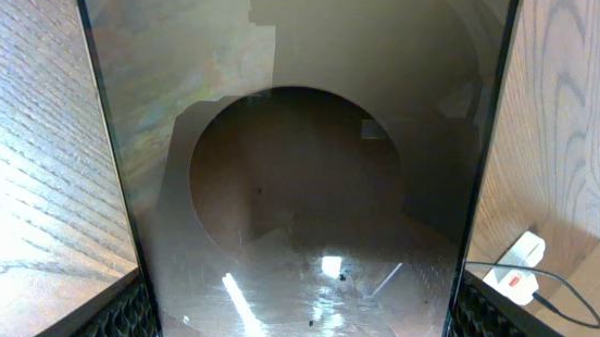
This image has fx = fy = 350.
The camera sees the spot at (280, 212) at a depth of 8.4 cm.
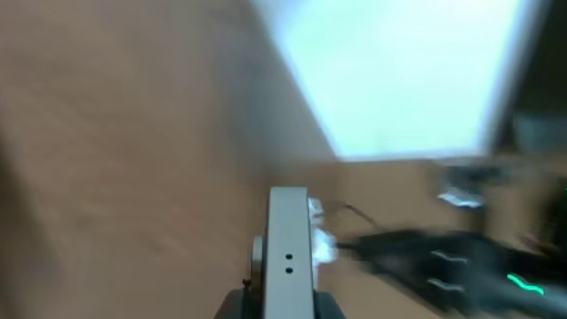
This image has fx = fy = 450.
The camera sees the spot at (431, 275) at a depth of 32.7 cm.
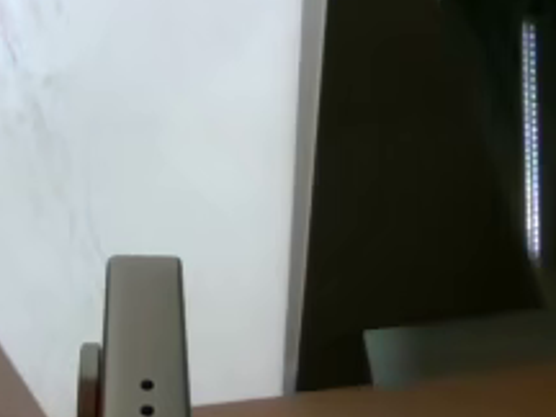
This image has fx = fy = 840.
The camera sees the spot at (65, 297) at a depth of 92.9 cm.
